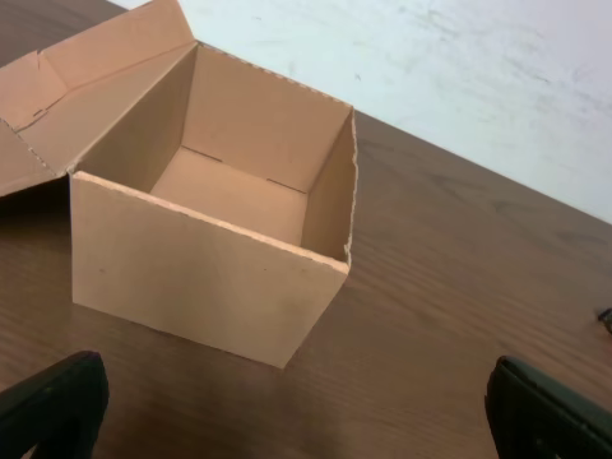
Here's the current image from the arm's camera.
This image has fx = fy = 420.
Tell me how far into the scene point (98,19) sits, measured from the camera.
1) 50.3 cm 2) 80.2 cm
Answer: 1
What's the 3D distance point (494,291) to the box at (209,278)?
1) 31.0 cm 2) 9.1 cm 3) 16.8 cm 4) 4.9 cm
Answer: 1
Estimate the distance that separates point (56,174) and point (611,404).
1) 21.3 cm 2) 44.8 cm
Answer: 2
